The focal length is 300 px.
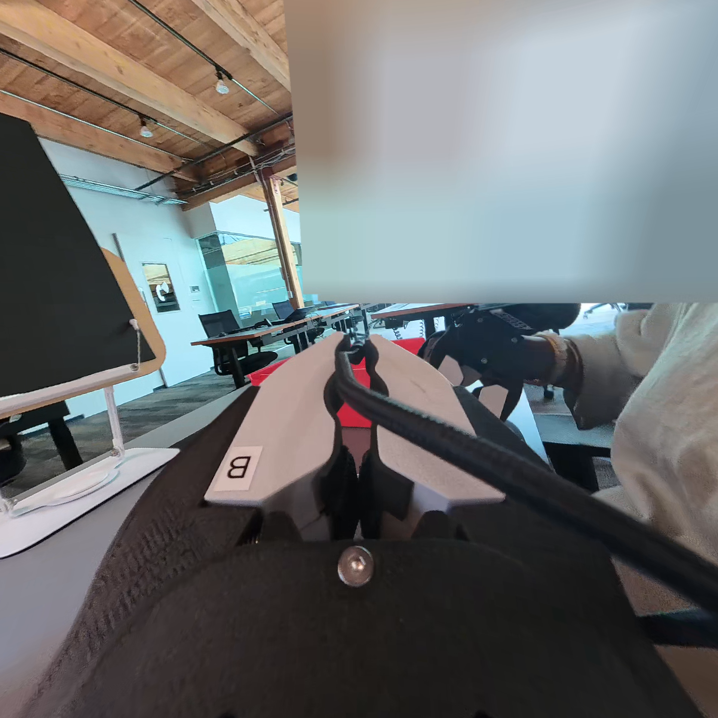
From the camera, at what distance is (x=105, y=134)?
379.2cm

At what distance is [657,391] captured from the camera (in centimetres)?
20.8

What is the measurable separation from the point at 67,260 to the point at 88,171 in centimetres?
532.5

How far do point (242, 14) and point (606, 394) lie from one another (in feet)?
13.01

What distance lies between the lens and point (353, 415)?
0.48 meters

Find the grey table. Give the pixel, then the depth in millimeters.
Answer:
[58,582], 282 millimeters

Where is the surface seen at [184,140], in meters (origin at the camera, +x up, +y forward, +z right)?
(3.125, 4.306, -2.494)

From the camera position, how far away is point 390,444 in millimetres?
75

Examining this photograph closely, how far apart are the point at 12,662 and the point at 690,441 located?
1.532 ft

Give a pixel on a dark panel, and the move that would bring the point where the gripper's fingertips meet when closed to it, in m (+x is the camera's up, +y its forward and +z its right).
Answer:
(58, 272), offset (0.122, 0.311, -0.453)

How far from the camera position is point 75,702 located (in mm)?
37

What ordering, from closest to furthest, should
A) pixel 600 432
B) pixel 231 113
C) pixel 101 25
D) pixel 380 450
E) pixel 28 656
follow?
pixel 380 450, pixel 28 656, pixel 600 432, pixel 101 25, pixel 231 113

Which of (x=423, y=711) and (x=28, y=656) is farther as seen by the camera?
(x=28, y=656)

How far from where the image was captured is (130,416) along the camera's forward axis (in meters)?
3.55

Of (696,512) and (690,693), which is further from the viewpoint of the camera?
(696,512)

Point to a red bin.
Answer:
[272, 373]

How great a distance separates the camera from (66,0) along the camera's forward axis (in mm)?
2309

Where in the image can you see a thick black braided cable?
(447, 427)

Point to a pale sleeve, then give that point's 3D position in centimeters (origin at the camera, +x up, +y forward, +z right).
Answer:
[660, 388], at (-2.0, 20.6, 20.7)

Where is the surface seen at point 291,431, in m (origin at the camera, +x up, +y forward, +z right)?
(-0.019, 0.079, -0.018)

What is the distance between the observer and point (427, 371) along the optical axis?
0.10 metres

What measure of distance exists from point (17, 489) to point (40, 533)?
2884 millimetres
